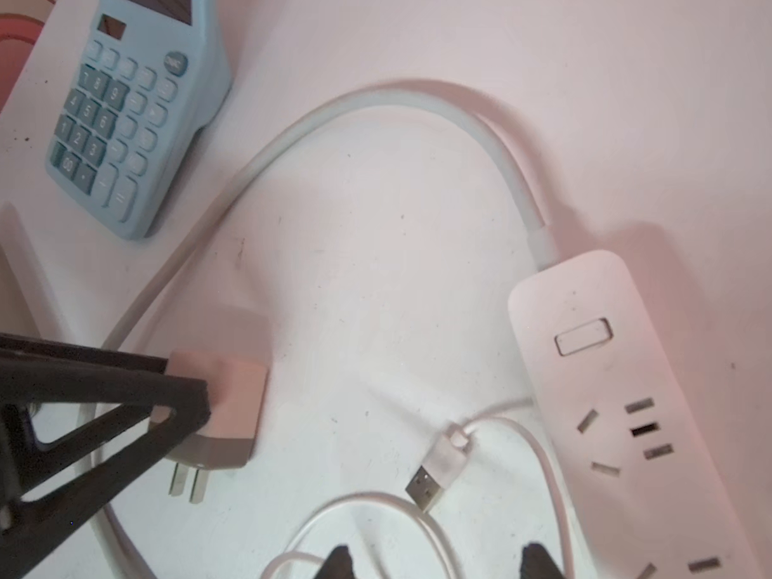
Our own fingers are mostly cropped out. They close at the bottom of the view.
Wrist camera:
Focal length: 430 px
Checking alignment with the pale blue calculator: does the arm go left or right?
left
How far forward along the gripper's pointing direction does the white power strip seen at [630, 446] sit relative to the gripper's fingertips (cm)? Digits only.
3.4
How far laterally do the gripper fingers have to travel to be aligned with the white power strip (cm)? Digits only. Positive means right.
+5.5
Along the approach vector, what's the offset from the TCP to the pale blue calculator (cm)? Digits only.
21.0
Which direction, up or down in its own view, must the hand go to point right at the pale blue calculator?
up
